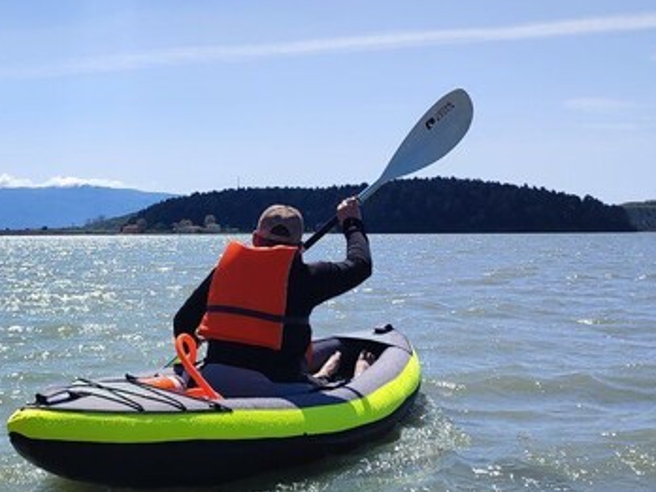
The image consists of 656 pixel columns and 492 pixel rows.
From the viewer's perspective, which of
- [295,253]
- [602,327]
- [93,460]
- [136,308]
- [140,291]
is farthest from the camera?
[140,291]

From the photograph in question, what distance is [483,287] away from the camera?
2682cm

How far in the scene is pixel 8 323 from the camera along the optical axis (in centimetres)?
1676

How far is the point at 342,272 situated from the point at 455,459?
158 centimetres

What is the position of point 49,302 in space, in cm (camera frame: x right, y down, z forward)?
(-582, 120, 2190)

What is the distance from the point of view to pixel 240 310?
6.95 meters

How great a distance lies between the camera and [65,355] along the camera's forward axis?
12743 mm

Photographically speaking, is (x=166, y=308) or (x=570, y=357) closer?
(x=570, y=357)

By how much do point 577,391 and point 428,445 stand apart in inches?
121

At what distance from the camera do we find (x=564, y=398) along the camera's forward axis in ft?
33.4

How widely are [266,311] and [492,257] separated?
43.1 meters

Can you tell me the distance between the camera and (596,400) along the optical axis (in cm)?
1011

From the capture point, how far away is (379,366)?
28.2 feet

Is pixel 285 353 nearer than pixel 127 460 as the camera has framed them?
No

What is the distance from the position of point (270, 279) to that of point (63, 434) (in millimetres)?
1748

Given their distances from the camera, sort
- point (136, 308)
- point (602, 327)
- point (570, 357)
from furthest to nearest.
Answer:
point (136, 308)
point (602, 327)
point (570, 357)

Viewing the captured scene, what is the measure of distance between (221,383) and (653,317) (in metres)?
13.1

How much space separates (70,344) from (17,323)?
3.15m

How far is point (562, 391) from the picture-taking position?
34.7 ft

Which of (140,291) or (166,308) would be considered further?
(140,291)

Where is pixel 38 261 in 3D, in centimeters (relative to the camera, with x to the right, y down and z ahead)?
(-1507, 84, 5427)

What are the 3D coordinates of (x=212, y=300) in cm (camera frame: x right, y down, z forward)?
(-77, 36, 699)

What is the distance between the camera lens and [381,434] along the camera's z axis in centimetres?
770
